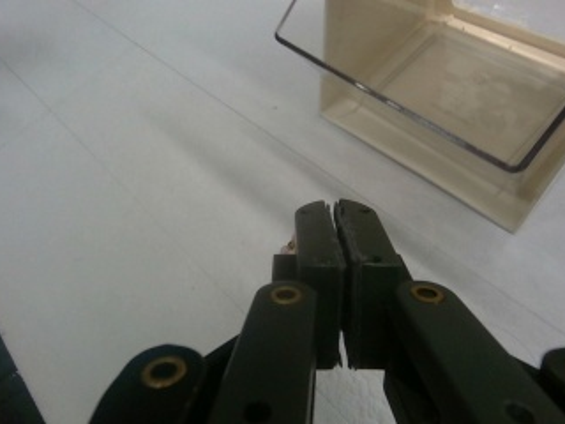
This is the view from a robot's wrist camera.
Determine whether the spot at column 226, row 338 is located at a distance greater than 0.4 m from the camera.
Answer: no
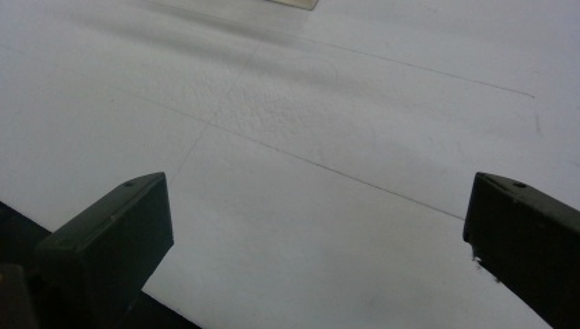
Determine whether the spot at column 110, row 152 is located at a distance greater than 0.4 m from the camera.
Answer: no
